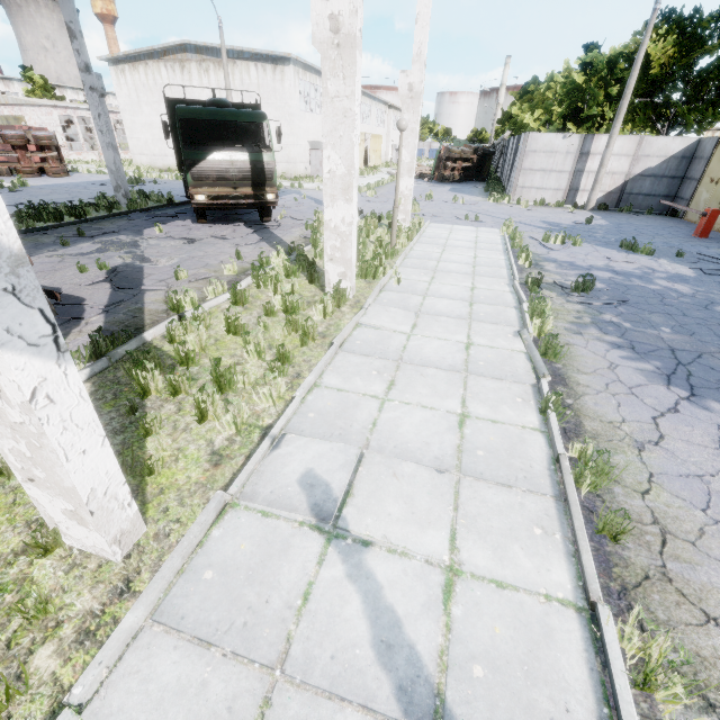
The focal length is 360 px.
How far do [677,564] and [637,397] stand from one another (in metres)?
2.61

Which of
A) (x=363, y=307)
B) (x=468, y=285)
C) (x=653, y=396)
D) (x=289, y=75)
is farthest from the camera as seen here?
(x=289, y=75)

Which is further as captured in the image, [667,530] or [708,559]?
[667,530]

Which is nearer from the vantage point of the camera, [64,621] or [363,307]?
[64,621]

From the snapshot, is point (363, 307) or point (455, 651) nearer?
point (455, 651)

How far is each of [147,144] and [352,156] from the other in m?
35.5

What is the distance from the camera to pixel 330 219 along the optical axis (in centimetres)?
707

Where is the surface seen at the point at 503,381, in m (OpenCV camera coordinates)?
(2.07, 0.32, 5.18)

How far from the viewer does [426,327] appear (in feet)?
21.8

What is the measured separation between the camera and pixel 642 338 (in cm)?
658

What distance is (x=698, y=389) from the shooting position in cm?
518

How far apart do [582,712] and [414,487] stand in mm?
1789

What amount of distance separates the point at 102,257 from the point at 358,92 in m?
8.02

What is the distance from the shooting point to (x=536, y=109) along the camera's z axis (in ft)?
89.6

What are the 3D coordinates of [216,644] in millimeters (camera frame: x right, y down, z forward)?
(-949, 1880, 2383)

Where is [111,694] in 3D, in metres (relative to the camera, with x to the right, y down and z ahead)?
(-1.48, 2.00, 2.15)

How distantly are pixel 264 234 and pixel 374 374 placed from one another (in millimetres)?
9459

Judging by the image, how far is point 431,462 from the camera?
381cm

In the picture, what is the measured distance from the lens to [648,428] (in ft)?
14.5

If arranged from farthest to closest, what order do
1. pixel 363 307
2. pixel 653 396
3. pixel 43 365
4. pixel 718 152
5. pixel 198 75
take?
1. pixel 198 75
2. pixel 718 152
3. pixel 363 307
4. pixel 653 396
5. pixel 43 365

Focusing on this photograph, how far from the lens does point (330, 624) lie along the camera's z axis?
2.50 metres

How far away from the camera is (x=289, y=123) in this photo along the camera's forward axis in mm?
28016

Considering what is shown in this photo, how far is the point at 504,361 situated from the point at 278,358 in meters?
3.51
